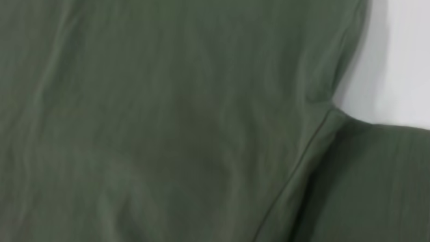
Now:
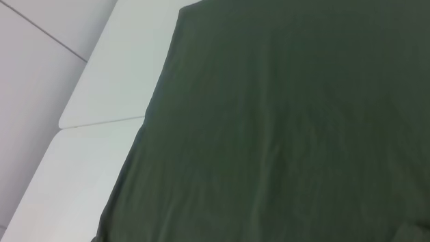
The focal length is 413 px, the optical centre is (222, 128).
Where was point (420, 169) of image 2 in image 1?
[210, 42]
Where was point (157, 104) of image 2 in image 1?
out of view
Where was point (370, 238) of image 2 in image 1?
[154, 111]
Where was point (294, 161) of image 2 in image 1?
[89, 39]
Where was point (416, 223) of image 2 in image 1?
[199, 92]
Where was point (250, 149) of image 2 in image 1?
[42, 28]
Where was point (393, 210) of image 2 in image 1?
[180, 82]
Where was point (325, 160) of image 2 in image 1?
[122, 36]
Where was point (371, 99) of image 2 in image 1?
out of view
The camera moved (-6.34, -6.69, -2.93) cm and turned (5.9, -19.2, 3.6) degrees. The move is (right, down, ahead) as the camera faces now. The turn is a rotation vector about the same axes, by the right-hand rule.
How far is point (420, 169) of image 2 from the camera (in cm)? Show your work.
Match in image 1: (210, 42)
Lens distortion: small
Without the rotation = (210, 42) rotated by (-5.9, 19.2, -3.6) degrees = (347, 80)
Parallax in y = 80 - 169 = -89 px
Pixels from centre = 80 - 128 = -48 px
Depth = (focal length * move down - pixels from centre * move ahead) / parallax = (413 * (-6.69) - (-48) * (-2.93)) / (-89) = (-2762.97 - 140.64) / (-89) = -2903.61 / (-89) = 32.6 cm
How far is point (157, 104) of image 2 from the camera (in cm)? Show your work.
Match in image 1: out of view, so can't triangulate
Estimated depth ≈ 63.4 cm
